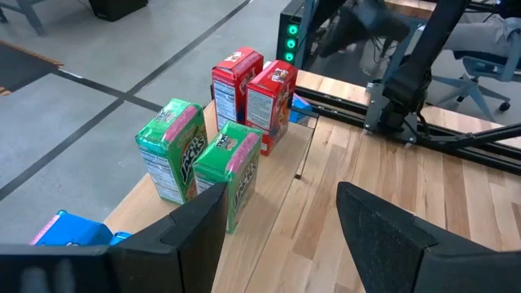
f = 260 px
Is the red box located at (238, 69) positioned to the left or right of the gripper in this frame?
The red box located at (238, 69) lies to the gripper's left.
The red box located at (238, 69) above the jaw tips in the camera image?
Yes.
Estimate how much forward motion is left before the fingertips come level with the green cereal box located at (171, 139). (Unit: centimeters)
Projected onto the approach axis, the distance from the fingertips to the green cereal box located at (171, 139) comes to 15.7cm.
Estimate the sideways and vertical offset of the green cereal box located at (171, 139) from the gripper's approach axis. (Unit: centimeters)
The in-plane displacement from the gripper axis to the green cereal box located at (171, 139) amounts to 10.3cm left and 2.7cm down.
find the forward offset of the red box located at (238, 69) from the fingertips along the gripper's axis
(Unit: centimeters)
The approach depth from the fingertips to the red box located at (238, 69) is about 27.0cm.
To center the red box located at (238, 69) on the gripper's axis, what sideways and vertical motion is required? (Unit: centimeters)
In gripper coordinates, pointing the fingers straight at the red box located at (238, 69) calls for a shift of 4.3cm left and 3.5cm up.
